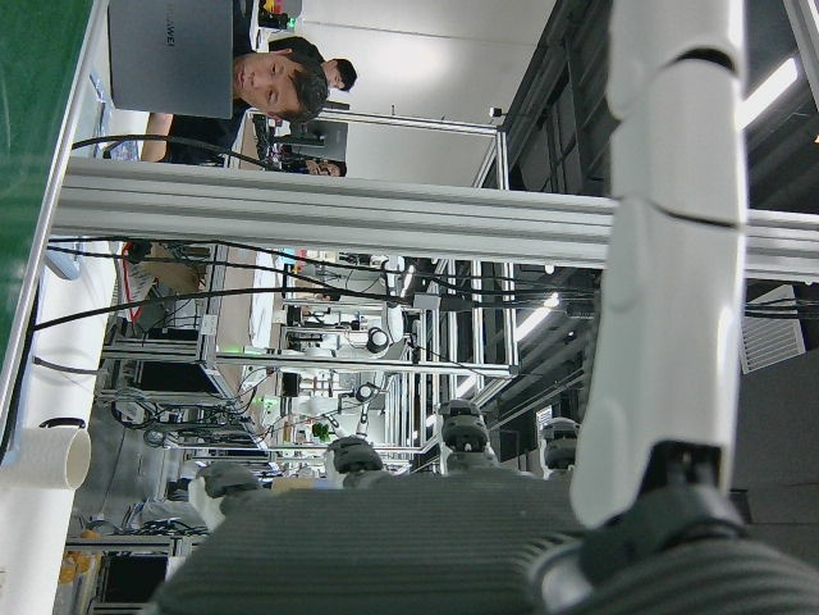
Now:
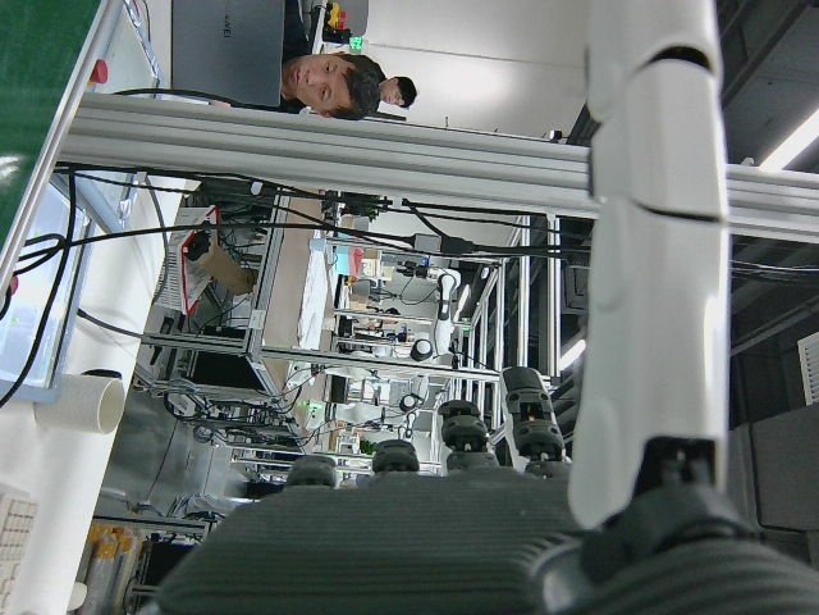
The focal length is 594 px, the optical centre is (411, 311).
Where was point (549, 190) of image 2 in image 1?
[549, 243]
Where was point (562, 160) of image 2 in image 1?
[562, 211]
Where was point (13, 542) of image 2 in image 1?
out of view
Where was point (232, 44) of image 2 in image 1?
[176, 53]
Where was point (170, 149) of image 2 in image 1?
[148, 218]
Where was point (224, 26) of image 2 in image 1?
[167, 33]
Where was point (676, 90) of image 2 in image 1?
moved
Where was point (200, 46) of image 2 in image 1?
[141, 56]
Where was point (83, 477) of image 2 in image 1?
[49, 528]
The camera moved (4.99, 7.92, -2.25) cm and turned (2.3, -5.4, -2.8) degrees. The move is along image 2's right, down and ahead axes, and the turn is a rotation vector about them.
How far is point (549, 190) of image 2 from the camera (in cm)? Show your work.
In image 1: (549, 243)
Lens distortion: small
With the camera's turn undone = (549, 243) rotated by (-2.3, 5.4, 2.8) degrees = (612, 274)
Parallax in y = 274 − 190 = 84 px
Pixels from centre = 274 − 311 = -37 px
Depth = (focal length × move down − pixels from centre × move ahead) ÷ parallax = (594 × 7.92 − (-37) × (-2.25)) ÷ 84 = (4704.48 − 83.25) ÷ 84 = 4621.23 ÷ 84 = 55.0 cm
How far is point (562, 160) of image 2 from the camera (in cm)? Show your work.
In image 1: (562, 211)
Lens distortion: small
With the camera's turn undone = (562, 211) rotated by (-2.3, 5.4, 2.8) degrees = (626, 242)
Parallax in y = 242 − 160 = 82 px
Pixels from centre = 242 − 311 = -69 px
Depth = (focal length × move down − pixels from centre × move ahead) ÷ parallax = (594 × 7.92 − (-69) × (-2.25)) ÷ 82 = (4704.48 − 155.25) ÷ 82 = 4549.23 ÷ 82 = 55.5 cm
